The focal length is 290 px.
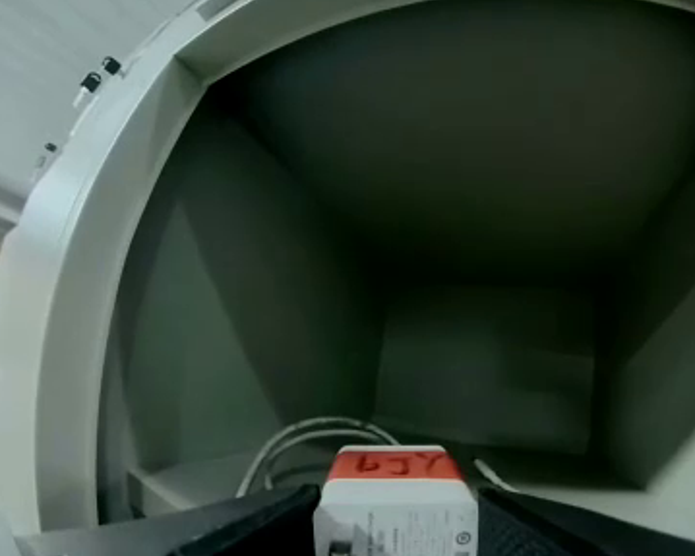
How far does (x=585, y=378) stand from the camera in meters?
0.302

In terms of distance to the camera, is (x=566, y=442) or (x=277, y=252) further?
(x=566, y=442)

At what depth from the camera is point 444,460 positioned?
0.097 metres

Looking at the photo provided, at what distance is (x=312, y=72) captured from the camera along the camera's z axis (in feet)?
0.500

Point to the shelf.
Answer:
[690, 524]

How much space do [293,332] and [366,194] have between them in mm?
141

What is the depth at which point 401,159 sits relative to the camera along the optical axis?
8.24 inches

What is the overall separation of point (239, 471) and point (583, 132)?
30.0 cm

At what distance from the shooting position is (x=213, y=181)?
0.194 meters

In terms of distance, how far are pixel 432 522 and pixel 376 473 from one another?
0.027 m

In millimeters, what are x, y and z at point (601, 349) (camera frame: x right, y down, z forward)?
(329, 81, 287)

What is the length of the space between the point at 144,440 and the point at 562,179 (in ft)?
1.043

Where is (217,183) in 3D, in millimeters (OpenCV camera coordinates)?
(-88, -65, 196)

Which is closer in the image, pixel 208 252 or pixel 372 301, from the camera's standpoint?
pixel 208 252

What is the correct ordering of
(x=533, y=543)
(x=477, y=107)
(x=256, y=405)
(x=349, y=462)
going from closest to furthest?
(x=533, y=543)
(x=349, y=462)
(x=477, y=107)
(x=256, y=405)

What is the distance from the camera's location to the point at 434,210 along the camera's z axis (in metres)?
0.265

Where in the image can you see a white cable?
[301, 438]

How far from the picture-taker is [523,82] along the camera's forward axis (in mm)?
122

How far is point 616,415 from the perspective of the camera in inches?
8.35
